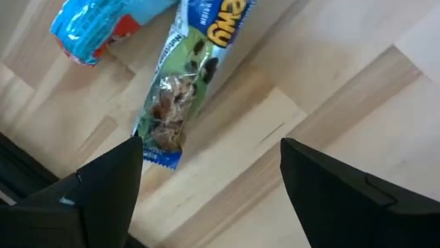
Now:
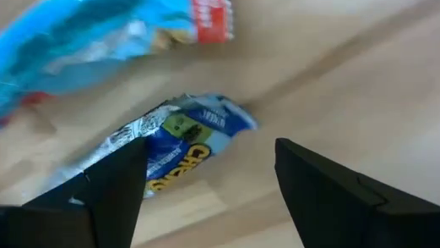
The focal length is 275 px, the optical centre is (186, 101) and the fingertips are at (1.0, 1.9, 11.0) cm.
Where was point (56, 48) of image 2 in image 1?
out of view
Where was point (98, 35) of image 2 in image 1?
out of view
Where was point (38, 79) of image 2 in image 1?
[130, 0]
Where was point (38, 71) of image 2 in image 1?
out of view
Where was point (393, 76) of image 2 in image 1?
out of view
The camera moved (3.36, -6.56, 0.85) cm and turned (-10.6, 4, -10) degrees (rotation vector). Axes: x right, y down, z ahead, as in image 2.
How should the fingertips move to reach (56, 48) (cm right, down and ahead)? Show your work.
Same point in image 1: out of view, so can't triangulate
Depth by eye ≈ 9.8 cm
Right of the camera = (x - centre x) · depth / focal length = (56 - 186) · 9.8 / 275 = -4.6 cm
Down from the camera = (y - centre y) · depth / focal length = (48 - 101) · 9.8 / 275 = -1.9 cm
Offset = (right, down, depth) - fingertips = (-4.6, -1.9, 9.8) - (1.0, 1.9, 11.0) = (-5.6, -3.8, -1.2) cm
Would closing now pinch that exact spot? no
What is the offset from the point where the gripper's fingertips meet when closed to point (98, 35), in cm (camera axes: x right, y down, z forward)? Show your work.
Same point in image 1: out of view, so can't triangulate
Depth by eye ≈ 9.5 cm
Right of the camera = (x - centre x) · depth / focal length = (98 - 186) · 9.5 / 275 = -3.0 cm
Down from the camera = (y - centre y) · depth / focal length = (35 - 101) · 9.5 / 275 = -2.3 cm
Offset = (right, down, depth) - fingertips = (-3.0, -2.3, 9.5) - (1.0, 1.9, 11.0) = (-4.0, -4.2, -1.5) cm
Would closing now pinch that exact spot? no
